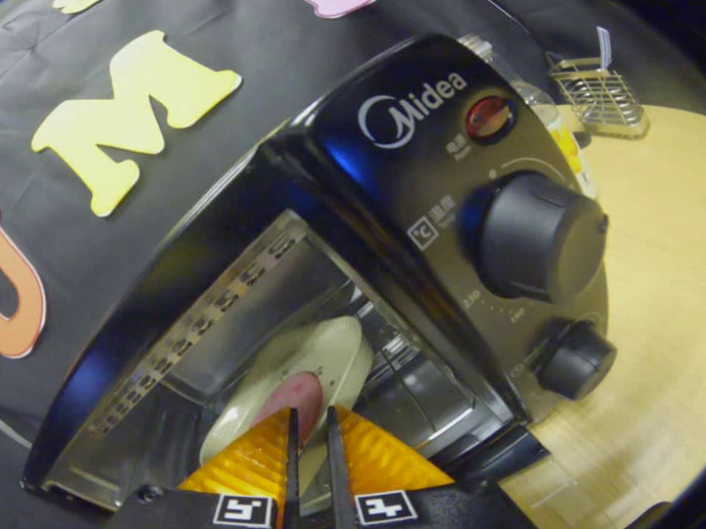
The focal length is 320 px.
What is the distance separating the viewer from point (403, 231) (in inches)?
2.67

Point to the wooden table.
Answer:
(684, 252)

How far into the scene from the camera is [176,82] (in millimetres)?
374

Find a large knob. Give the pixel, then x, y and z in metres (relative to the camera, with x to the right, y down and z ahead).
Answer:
[537,235], at (0.041, -0.008, 0.061)

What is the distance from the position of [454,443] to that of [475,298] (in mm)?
123

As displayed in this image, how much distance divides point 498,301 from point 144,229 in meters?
0.504

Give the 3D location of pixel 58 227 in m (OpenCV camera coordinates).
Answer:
(-0.493, -0.087, 0.361)

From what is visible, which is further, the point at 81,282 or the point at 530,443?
the point at 81,282

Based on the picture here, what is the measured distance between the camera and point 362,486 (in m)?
0.071

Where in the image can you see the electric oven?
(360,252)

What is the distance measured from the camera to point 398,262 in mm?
73

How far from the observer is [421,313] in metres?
0.084

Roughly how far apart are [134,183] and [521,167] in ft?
1.692

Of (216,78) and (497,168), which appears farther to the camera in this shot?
(216,78)

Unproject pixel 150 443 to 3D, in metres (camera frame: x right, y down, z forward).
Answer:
(-0.180, 0.187, 0.202)

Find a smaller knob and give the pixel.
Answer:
[577,360]

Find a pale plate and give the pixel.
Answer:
(316, 360)

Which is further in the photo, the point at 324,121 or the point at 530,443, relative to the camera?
the point at 530,443

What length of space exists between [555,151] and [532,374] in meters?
0.092

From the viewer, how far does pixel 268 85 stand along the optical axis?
1.371 ft

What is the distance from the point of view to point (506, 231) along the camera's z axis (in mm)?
68

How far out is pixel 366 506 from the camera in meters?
0.056

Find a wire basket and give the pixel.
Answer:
[595,94]
